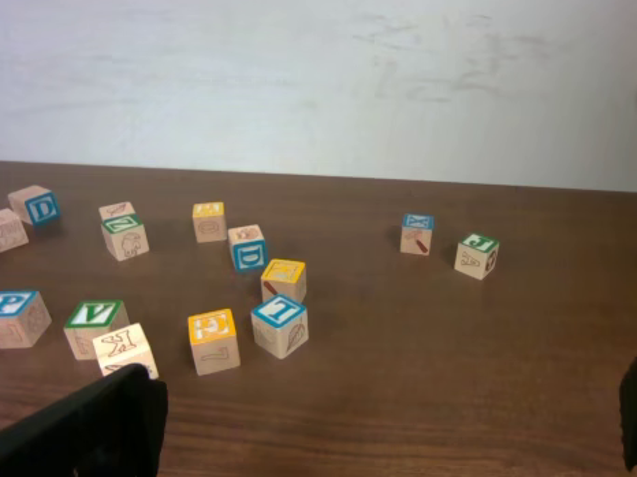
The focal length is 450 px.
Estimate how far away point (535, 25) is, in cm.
54.3
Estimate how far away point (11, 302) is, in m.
0.33
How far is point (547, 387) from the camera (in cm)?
31.6
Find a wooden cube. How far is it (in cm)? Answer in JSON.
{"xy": [212, 325], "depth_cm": 31.3}
